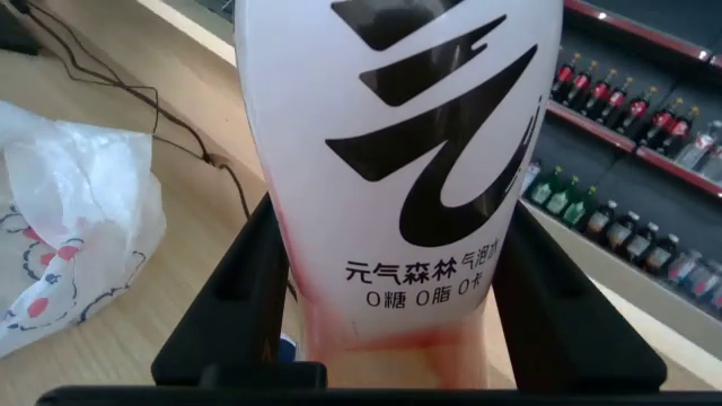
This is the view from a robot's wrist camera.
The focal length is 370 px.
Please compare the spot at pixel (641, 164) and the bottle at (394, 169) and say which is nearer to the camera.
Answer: Looking at the spot at pixel (641, 164) and the bottle at (394, 169), the camera sits closer to the bottle at (394, 169).
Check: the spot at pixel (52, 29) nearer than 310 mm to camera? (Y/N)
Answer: N
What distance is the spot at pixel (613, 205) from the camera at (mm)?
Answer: The camera is separated from the spot at pixel (613, 205) by 1447 mm.
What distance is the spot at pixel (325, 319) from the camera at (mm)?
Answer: The distance from the camera to the spot at pixel (325, 319) is 93 mm.
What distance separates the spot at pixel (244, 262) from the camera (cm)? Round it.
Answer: The estimated depth of the spot at pixel (244, 262) from the camera is 9 cm.
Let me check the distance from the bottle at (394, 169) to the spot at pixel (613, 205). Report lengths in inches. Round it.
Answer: Measured in 3D, the distance from the bottle at (394, 169) to the spot at pixel (613, 205) is 67 in.
